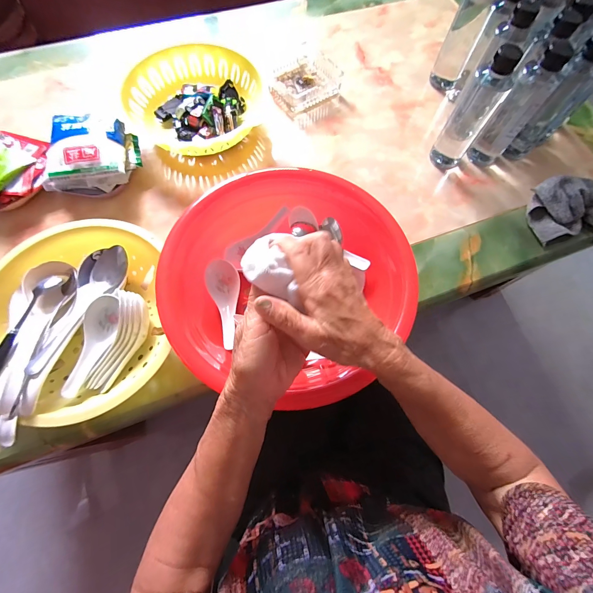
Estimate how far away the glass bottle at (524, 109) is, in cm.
46.4
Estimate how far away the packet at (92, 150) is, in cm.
48.3
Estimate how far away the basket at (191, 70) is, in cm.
52.7
